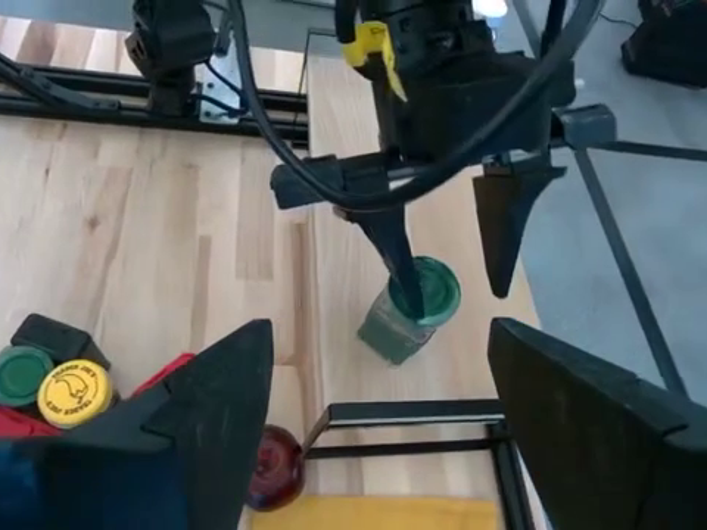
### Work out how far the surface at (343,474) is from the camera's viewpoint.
~0.465 m.

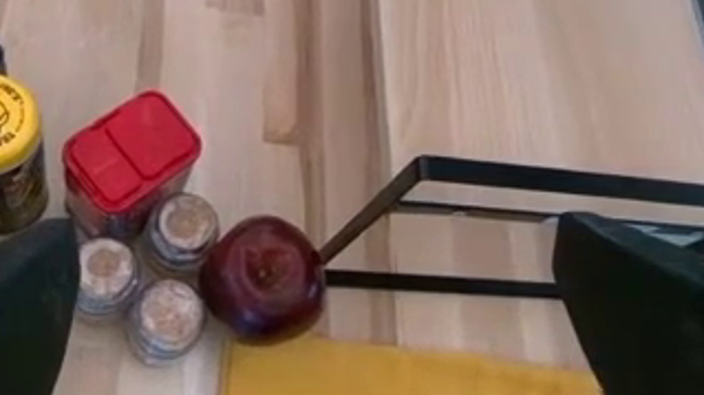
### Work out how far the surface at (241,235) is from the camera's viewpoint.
~0.383 m.

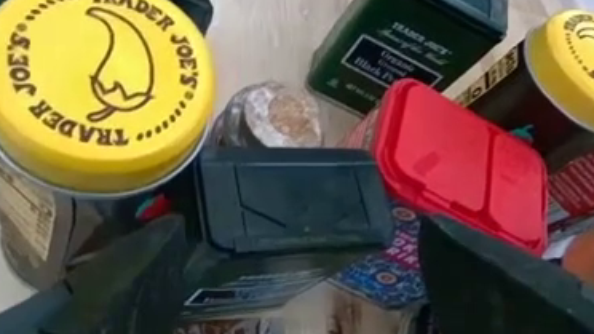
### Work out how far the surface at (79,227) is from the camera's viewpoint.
~0.126 m.

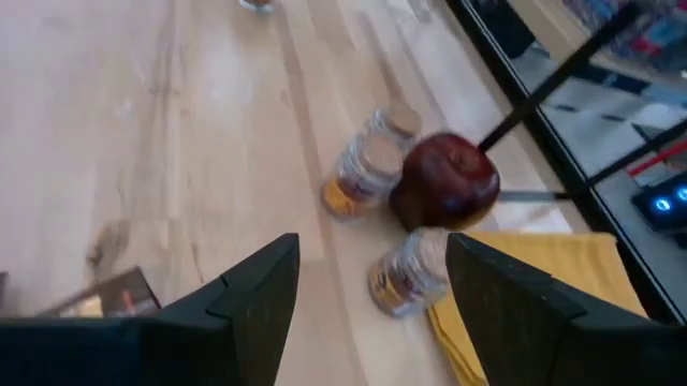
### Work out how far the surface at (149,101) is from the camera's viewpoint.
~0.240 m.

